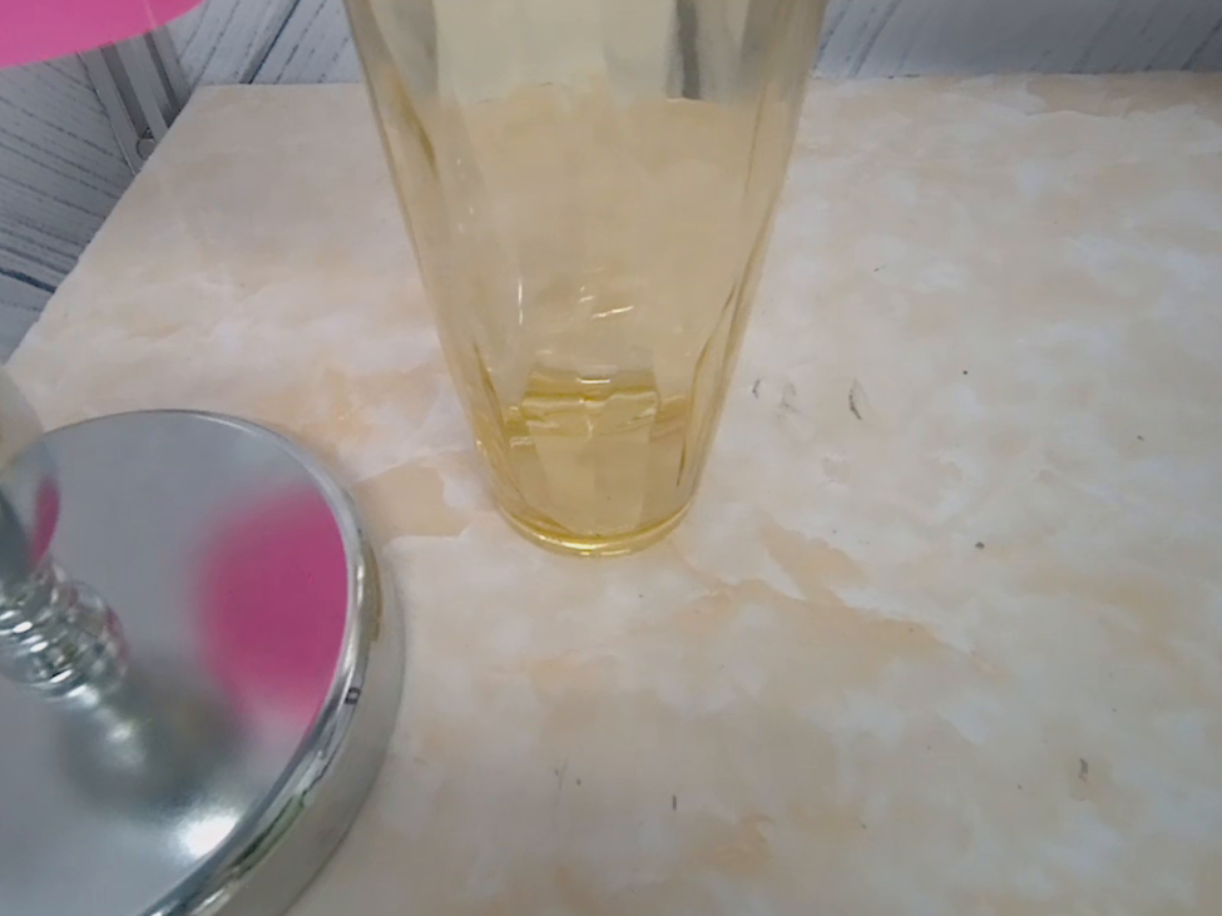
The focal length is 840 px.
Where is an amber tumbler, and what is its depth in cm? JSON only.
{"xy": [597, 54], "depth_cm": 11.7}
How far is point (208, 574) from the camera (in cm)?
19.2
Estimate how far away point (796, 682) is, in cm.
18.9
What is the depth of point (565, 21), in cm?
11.5
